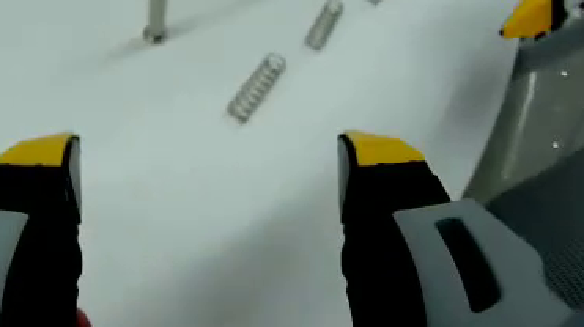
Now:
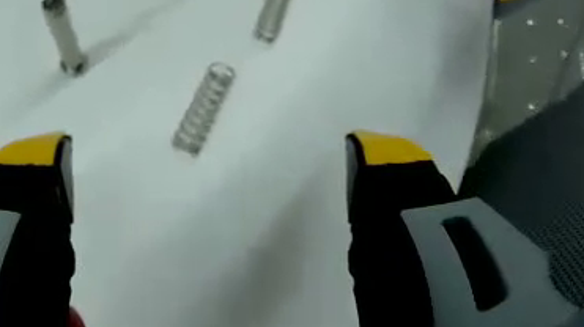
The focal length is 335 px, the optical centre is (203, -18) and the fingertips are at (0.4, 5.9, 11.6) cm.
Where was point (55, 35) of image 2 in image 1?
[151, 2]
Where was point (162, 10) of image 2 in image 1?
[231, 10]
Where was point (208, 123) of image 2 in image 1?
[257, 101]
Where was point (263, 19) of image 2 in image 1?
[313, 32]
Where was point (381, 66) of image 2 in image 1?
[403, 90]
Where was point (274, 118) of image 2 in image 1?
[310, 110]
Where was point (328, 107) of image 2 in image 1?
[353, 115]
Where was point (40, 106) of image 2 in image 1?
[118, 63]
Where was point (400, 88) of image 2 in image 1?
[416, 111]
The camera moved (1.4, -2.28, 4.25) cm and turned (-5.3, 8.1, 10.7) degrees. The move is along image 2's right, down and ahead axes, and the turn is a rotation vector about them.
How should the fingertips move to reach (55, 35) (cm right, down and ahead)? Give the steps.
In image 1: (151, 2)
Lens distortion: too large to triangulate
Depth by eye ≈ 14.9 cm
Right of the camera ≈ -7.1 cm
Down from the camera ≈ 2.5 cm
From the fingertips = (right, down, depth) - fingertips = (-7.1, 2.5, 14.9) - (0.4, 5.9, 11.6) = (-7.5, -3.4, 3.3) cm
If I closed now, would that point be between the fingertips? no
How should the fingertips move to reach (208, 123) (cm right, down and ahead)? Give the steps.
In image 1: (257, 101)
Lens distortion: small
With the camera's turn undone = (257, 101) rotated by (5.3, -8.1, -10.7) degrees = (226, 58)
Parallax in y = 58 - 123 = -65 px
Pixels from centre = 58 - (-18) = 76 px
Depth = (focal length × move down - pixels from centre × move ahead) / parallax = (335 × (-2.28) - 76 × 4.25) / (-65) = (-763.8 - 323) / (-65) = -1086.8 / (-65) = 16.7 cm
Right of the camera ≈ 0.3 cm
Down from the camera ≈ 7.5 cm
From the fingertips = (right, down, depth) - fingertips = (0.3, 7.5, 16.7) - (0.4, 5.9, 11.6) = (-0.1, 1.6, 5.1) cm
If I closed now, would that point be between the fingertips? no
